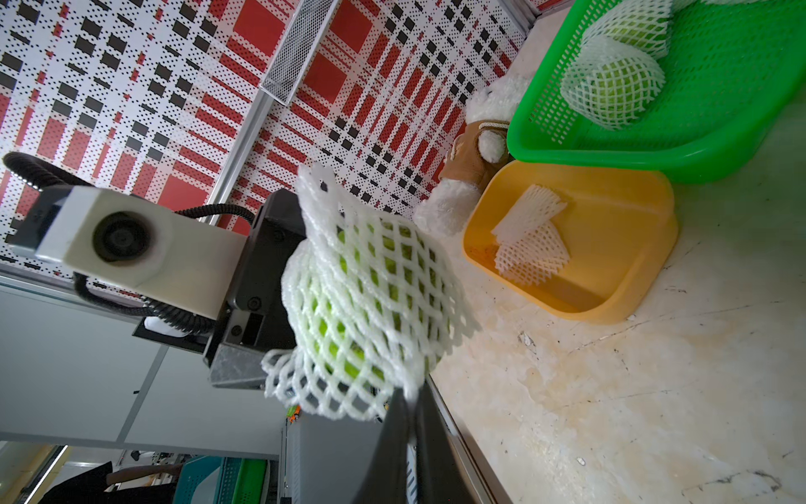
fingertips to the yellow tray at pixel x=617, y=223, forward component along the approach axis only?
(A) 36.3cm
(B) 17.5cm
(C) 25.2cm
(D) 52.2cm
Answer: (C)
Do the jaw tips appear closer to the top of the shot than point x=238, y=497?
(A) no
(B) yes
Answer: (B)
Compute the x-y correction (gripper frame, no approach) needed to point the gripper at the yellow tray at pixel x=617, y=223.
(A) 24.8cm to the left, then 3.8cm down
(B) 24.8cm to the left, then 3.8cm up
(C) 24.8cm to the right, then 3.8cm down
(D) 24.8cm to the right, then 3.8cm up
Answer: (C)
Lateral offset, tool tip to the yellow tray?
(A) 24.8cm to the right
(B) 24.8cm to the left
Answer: (A)
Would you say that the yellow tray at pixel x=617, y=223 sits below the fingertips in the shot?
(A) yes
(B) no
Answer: (B)
